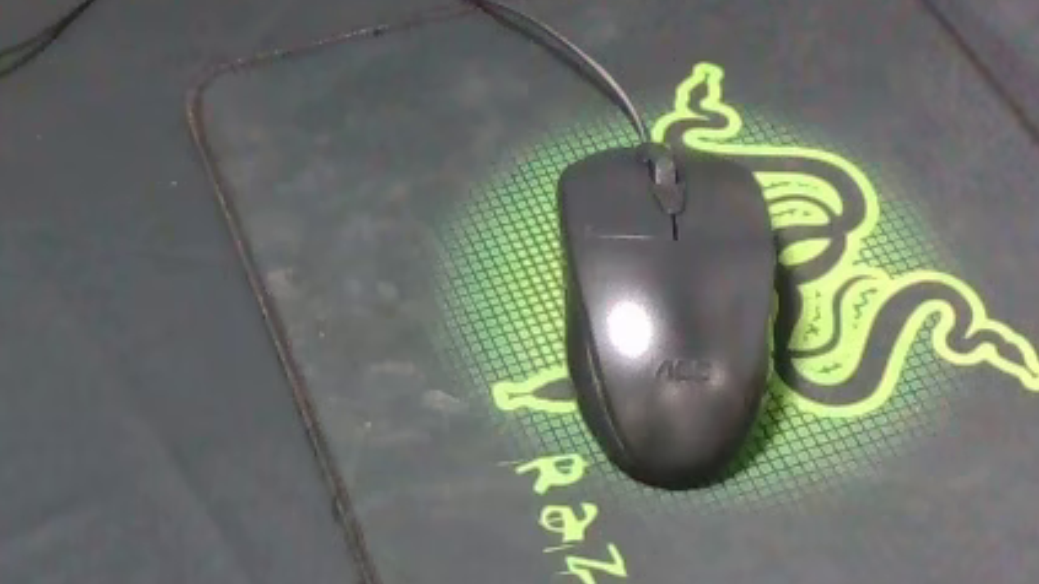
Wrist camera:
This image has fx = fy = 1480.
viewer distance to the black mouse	40.1 centimetres
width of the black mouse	5.3 centimetres
